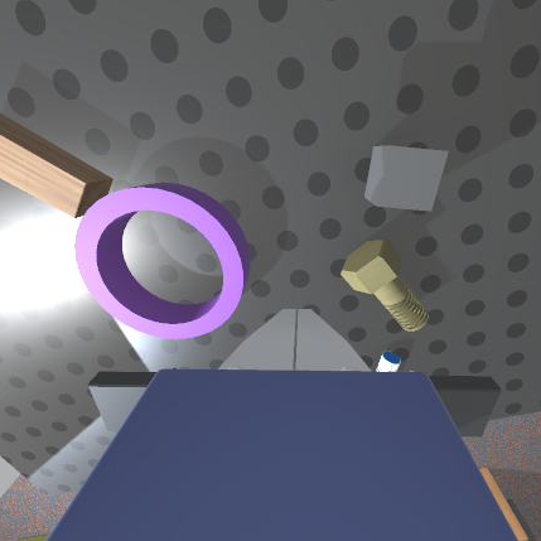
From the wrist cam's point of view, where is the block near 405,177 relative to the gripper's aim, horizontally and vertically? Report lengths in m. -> Go 0.054 m right and 0.065 m up.
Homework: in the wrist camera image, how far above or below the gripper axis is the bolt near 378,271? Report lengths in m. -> A correction of 0.014 m up.
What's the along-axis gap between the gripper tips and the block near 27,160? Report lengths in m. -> Roughly 0.029 m ahead of the tips.
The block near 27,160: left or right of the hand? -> The answer is left.
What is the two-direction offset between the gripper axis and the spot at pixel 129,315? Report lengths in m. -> 0.111 m left and 0.023 m down.
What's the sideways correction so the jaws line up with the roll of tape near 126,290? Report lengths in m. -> Probably 0.116 m left.
